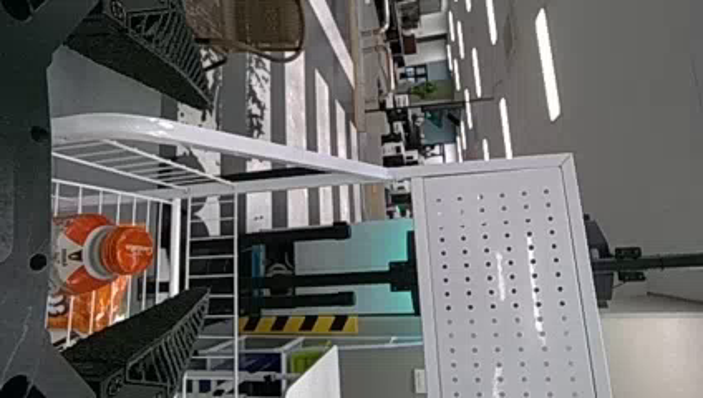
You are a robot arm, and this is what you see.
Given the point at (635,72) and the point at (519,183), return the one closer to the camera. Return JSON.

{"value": "point at (519,183)"}

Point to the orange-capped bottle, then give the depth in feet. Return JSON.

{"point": [92, 252], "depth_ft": 0.9}

